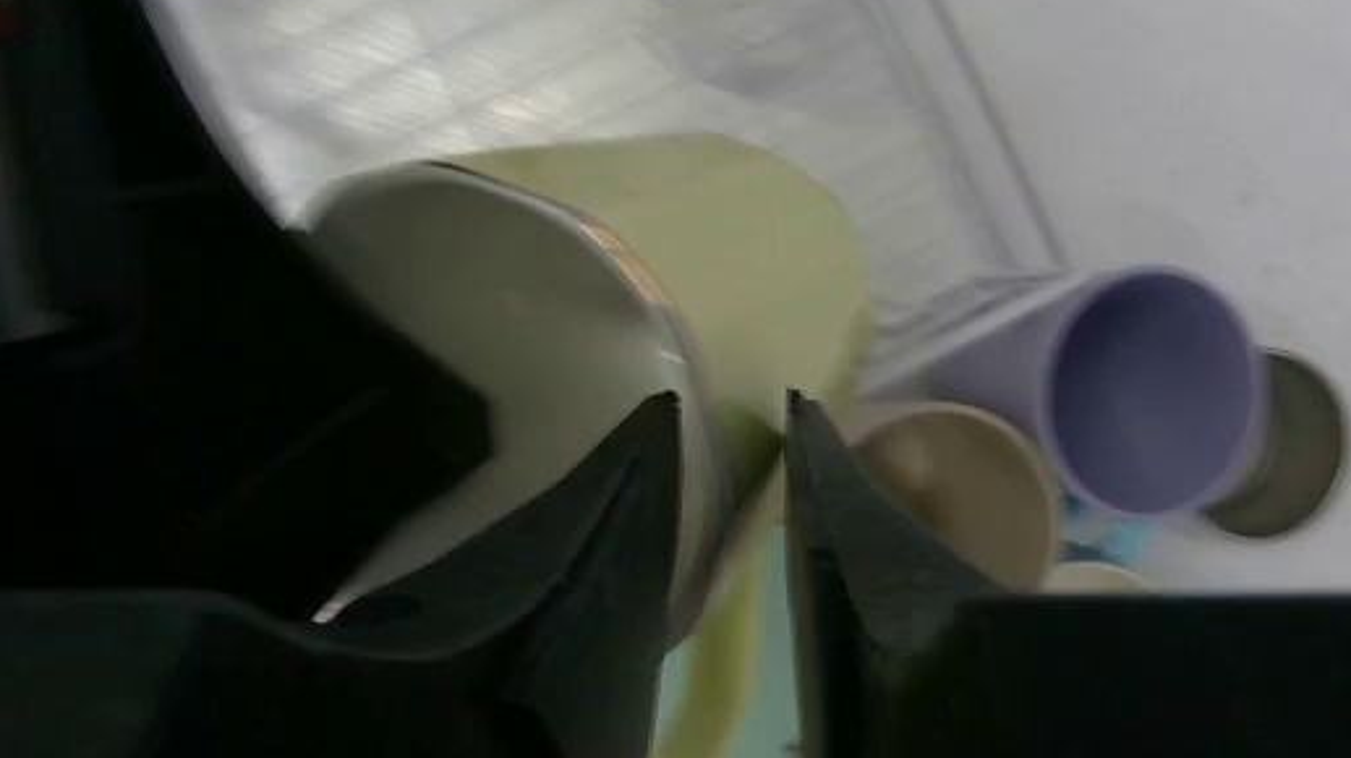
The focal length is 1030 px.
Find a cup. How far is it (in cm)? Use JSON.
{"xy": [1138, 380], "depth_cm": 40.7}
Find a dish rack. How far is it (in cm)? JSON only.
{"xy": [369, 6], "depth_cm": 44.9}
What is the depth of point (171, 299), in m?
0.12
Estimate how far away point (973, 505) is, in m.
0.39
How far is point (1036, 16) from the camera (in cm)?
47.8
